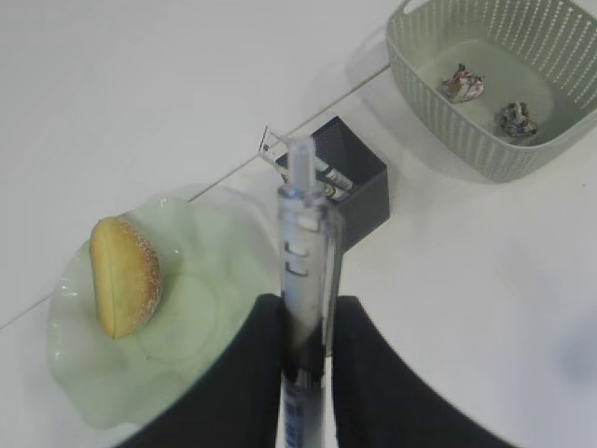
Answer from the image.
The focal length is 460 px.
Which is at less depth: the spot at pixel (9, 176) or the spot at pixel (555, 66)?
A: the spot at pixel (9, 176) B: the spot at pixel (555, 66)
-> B
Any idea how far the spot at pixel (130, 201) is from the spot at pixel (119, 128)?
A: 0.158 m B: 0.223 m C: 0.080 m D: 0.112 m
-> D
In terms of distance from the camera, does the spot at pixel (44, 17) exceed the spot at pixel (119, 128)?
A: No B: Yes
-> B
